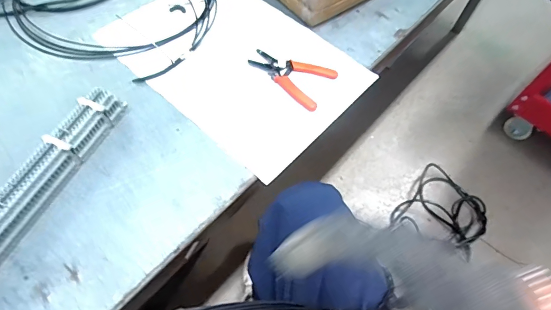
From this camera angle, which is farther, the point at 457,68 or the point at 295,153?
the point at 457,68

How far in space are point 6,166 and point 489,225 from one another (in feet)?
3.599

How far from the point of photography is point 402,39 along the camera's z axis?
2.549 ft

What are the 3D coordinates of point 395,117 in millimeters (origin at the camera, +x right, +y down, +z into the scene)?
(390, -123, 1254)

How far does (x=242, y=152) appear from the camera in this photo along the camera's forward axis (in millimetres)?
588

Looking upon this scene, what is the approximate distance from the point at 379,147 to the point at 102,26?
81.6 cm

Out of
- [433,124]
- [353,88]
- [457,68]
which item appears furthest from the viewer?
[457,68]

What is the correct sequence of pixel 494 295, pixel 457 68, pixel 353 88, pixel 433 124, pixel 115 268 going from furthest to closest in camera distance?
pixel 457 68
pixel 433 124
pixel 353 88
pixel 115 268
pixel 494 295

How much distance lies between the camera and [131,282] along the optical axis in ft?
1.562

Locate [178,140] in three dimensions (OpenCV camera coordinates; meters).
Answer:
(-0.148, -0.022, 0.592)

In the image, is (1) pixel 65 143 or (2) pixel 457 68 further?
(2) pixel 457 68

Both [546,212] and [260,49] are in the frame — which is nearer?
[260,49]

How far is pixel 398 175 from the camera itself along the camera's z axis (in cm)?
113.3

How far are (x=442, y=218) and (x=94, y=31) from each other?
94.5 cm

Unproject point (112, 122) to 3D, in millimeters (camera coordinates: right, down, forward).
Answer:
(-250, -49, 590)

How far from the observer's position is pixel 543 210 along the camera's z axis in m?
1.260

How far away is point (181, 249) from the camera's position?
508 millimetres

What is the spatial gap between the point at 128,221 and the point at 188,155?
0.411ft

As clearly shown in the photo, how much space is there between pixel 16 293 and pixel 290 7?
0.656m

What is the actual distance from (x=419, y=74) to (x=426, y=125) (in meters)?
0.245

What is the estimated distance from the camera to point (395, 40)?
76.4 cm

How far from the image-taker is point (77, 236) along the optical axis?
0.506 metres

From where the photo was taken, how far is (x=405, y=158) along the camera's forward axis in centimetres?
117.0
